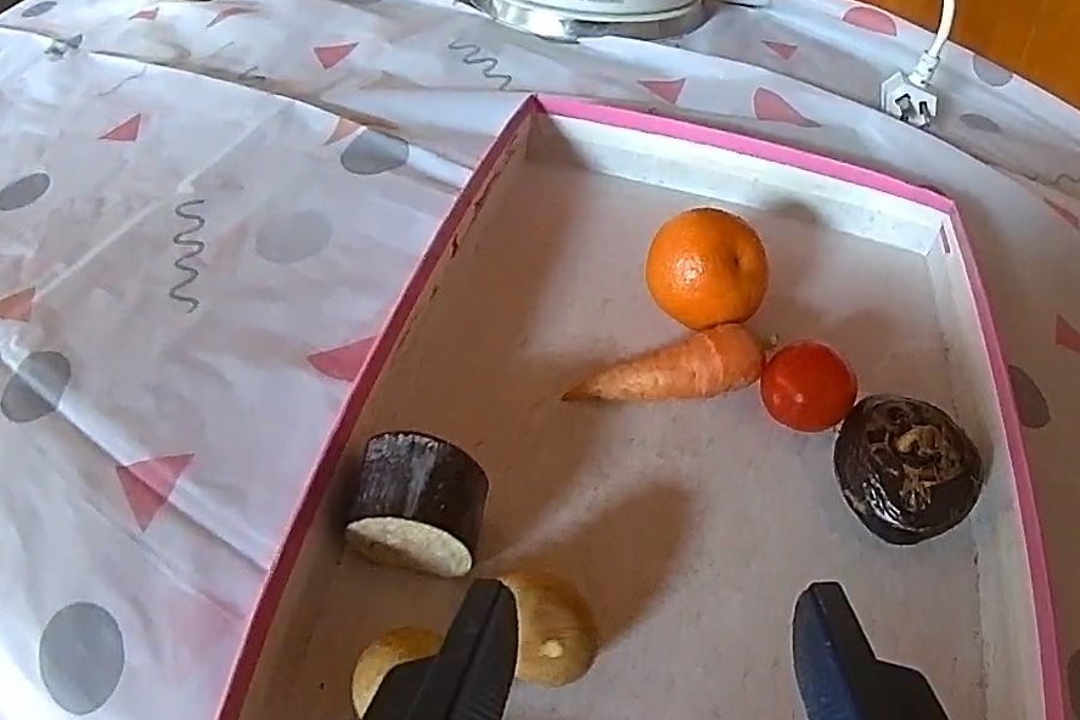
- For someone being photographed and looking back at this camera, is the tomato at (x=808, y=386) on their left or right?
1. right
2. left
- 2
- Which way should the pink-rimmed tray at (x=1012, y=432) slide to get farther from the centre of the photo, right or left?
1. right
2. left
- 1
